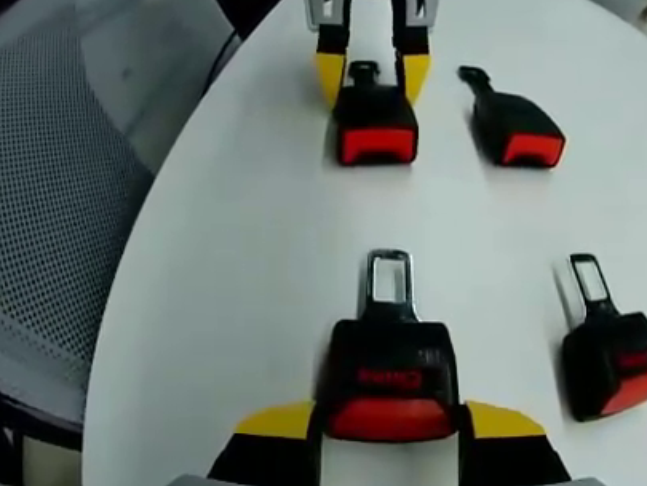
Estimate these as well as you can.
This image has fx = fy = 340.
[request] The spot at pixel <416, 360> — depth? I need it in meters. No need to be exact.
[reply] Approximately 0.11 m.
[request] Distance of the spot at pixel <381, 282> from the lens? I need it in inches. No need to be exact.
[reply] Approximately 6 in.
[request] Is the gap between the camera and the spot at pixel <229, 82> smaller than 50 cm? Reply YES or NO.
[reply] YES.
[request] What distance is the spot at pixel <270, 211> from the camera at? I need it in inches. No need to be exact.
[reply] Approximately 8 in.
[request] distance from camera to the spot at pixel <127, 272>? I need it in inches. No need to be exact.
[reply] Approximately 7 in.
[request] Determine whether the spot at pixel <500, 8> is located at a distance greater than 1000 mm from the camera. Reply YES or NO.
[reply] NO.
